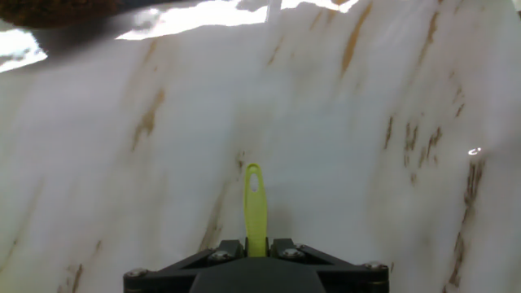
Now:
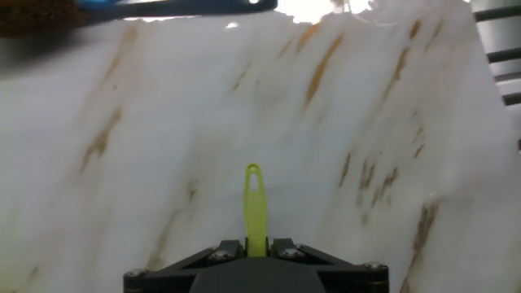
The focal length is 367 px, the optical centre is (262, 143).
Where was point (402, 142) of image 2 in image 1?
[442, 102]
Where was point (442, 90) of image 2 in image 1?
[475, 49]
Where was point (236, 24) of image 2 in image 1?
[266, 4]
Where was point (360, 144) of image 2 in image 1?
[400, 107]
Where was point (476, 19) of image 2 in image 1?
out of view
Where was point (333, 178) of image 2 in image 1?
[377, 142]
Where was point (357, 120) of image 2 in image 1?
[395, 84]
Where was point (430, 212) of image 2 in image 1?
[477, 167]
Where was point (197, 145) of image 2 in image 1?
[239, 119]
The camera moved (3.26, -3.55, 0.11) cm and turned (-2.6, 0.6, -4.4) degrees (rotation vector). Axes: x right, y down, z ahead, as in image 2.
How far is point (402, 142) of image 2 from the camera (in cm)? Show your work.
Match in image 1: (442, 102)
Lens distortion: small
With the camera's turn undone = (442, 102) rotated by (2.6, -0.6, 4.4) degrees = (441, 99)
Disparity in y = 99 − 142 = -43 px
Pixels from centre = 99 − 143 = -44 px
Depth = (focal length × move down − pixels from centre × move ahead) / disparity = (367 × (-3.55) − (-44) × 0.11) / (-43) = (-1302.85 − (-4.84)) / (-43) = -1298.01 / (-43) = 30.2 cm
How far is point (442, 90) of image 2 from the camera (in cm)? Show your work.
Match in image 1: (475, 49)
Lens distortion: small
With the camera's turn undone = (475, 49) rotated by (2.6, -0.6, 4.4) degrees = (480, 48)
Disparity in y = 48 − 90 = -42 px
Pixels from centre = 48 − 143 = -95 px
Depth = (focal length × move down − pixels from centre × move ahead) / disparity = (367 × (-3.55) − (-95) × 0.11) / (-42) = (-1302.85 − (-10.45)) / (-42) = -1292.4 / (-42) = 30.8 cm
